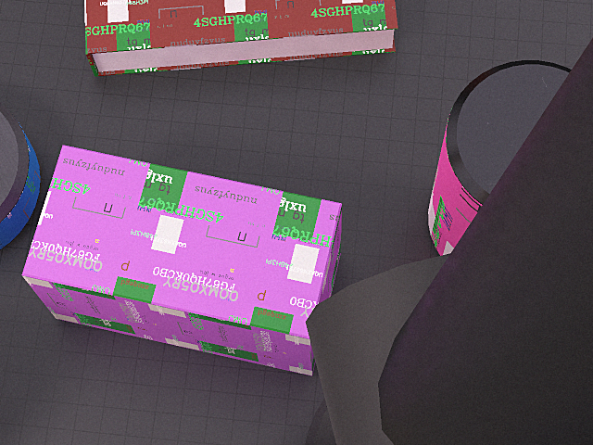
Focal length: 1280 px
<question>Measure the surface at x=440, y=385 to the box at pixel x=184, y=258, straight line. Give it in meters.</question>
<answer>0.231</answer>
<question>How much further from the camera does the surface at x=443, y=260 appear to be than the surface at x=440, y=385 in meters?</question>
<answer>0.081</answer>
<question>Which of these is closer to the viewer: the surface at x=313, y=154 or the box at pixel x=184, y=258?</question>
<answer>box at pixel x=184, y=258</answer>
